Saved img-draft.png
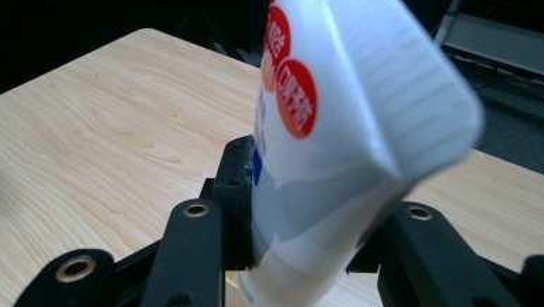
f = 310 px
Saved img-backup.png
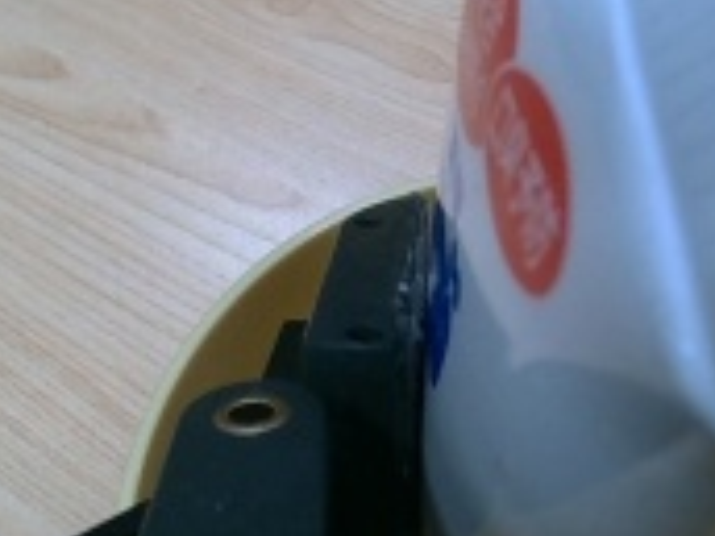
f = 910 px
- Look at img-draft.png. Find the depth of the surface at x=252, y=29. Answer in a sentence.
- From where the picture was taken, the surface at x=252, y=29 is about 167.6 centimetres away.
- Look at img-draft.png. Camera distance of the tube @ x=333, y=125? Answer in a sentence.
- The tube @ x=333, y=125 lies at roughly 5.2 centimetres from the camera.
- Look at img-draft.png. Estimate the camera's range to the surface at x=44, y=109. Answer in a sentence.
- The surface at x=44, y=109 is at a depth of 45.5 centimetres.
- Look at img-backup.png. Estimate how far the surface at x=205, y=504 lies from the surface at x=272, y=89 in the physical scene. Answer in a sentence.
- The straight-line distance between the surface at x=272, y=89 and the surface at x=205, y=504 is 20.3 centimetres.
